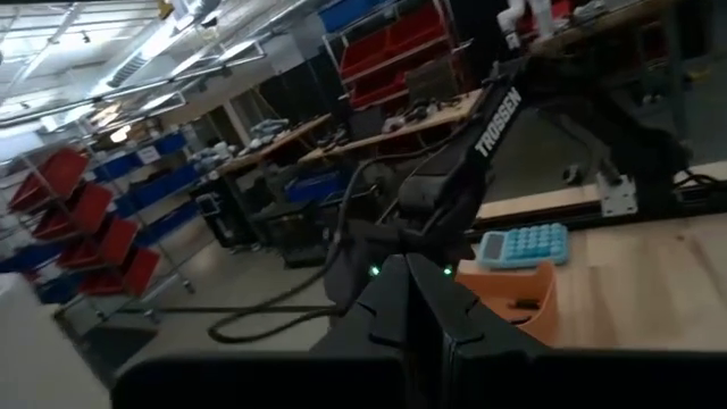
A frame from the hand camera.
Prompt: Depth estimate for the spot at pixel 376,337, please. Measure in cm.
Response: 6.1 centimeters

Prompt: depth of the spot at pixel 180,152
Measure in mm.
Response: 4893 millimeters

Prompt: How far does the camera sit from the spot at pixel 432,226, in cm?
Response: 33.6 centimeters

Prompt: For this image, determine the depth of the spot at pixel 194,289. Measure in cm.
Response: 371.7 centimeters

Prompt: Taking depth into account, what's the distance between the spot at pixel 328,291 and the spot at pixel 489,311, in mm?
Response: 277 millimeters

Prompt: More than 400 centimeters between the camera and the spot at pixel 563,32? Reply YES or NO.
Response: NO

